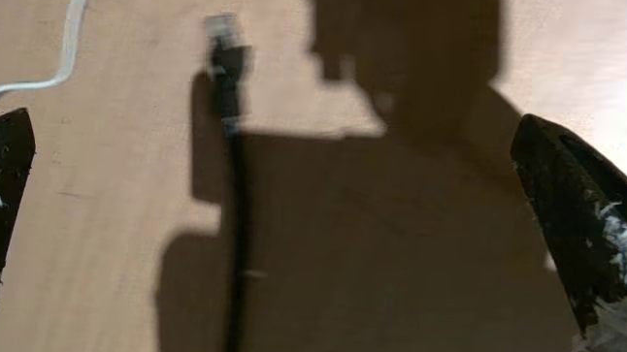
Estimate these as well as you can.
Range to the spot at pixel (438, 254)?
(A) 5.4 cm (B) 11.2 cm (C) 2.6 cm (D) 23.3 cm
(D)
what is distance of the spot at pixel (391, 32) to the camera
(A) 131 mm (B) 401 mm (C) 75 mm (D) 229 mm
(D)
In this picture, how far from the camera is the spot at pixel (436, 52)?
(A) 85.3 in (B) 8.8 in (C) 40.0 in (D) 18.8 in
(B)
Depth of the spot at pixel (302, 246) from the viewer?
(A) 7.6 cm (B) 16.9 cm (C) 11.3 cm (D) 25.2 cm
(D)
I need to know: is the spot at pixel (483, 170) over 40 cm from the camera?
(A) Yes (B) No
(B)
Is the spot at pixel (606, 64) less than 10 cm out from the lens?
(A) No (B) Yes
(A)
